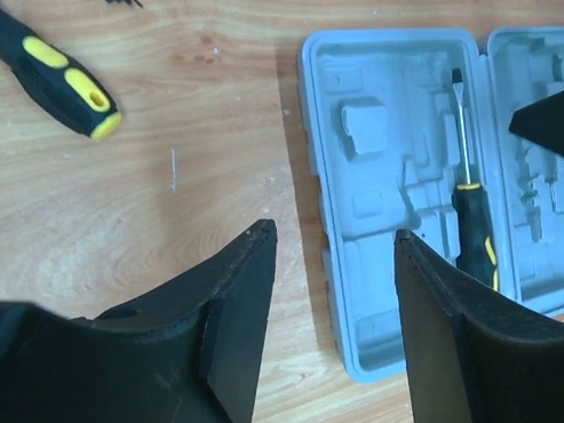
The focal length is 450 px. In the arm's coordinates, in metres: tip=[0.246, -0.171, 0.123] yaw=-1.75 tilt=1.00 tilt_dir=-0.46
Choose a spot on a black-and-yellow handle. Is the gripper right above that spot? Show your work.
Black-and-yellow handle: at (55, 79)
Spot straight below the gripper: (257, 224)
Error right in the picture ≈ -0.098 m
Error up in the picture ≈ 0.063 m
Picture right, in the arm's axes = (cos(yaw), sin(yaw)) = (cos(-1.75), sin(-1.75)) = (-0.178, -0.984)
Picture up, in the arm's axes = (-sin(yaw), cos(yaw)) = (0.984, -0.178)
Move = error right × picture right + error up × picture up = -0.098 × (-0.178, -0.984) + 0.063 × (0.984, -0.178) = (0.079, 0.085) m
New position = tip + move = (0.246, -0.171) + (0.079, 0.085) = (0.325, -0.086) m
Length of the move = √(0.079² + 0.085²) = 0.116 m
Lined up (within 0.02 m)? 0.116 ≥ 0.02, so no
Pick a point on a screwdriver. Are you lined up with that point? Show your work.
Screwdriver: at (477, 261)
Spot straight below the gripper: (257, 224)
Error right in the picture ≈ 0.135 m
Error up in the picture ≈ -0.021 m
Picture right, in the arm's axes = (cos(yaw), sin(yaw)) = (cos(-1.75), sin(-1.75)) = (-0.178, -0.984)
Picture up, in the arm's axes = (-sin(yaw), cos(yaw)) = (0.984, -0.178)
Move = error right × picture right + error up × picture up = 0.135 × (-0.178, -0.984) + (-0.021) × (0.984, -0.178) = (-0.045, -0.129) m
New position = tip + move = (0.246, -0.171) + (-0.045, -0.129) = (0.201, -0.300) m
Length of the move = √((-0.045)² + (-0.129)²) = 0.137 m
Lined up (within 0.02 m)? 0.137 ≥ 0.02, so no
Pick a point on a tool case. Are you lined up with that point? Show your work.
Tool case: at (375, 89)
Spot straight below the gripper: (257, 224)
Error right in the picture ≈ 0.069 m
Error up in the picture ≈ 0.084 m
Picture right, in the arm's axes = (cos(yaw), sin(yaw)) = (cos(-1.75), sin(-1.75)) = (-0.178, -0.984)
Picture up, in the arm's axes = (-sin(yaw), cos(yaw)) = (0.984, -0.178)
Move = error right × picture right + error up × picture up = 0.069 × (-0.178, -0.984) + 0.084 × (0.984, -0.178) = (0.070, -0.083) m
New position = tip + move = (0.246, -0.171) + (0.070, -0.083) = (0.316, -0.254) m
Length of the move = √(0.070² + (-0.083)²) = 0.109 m
Lined up (within 0.02 m)? 0.109 ≥ 0.02, so no
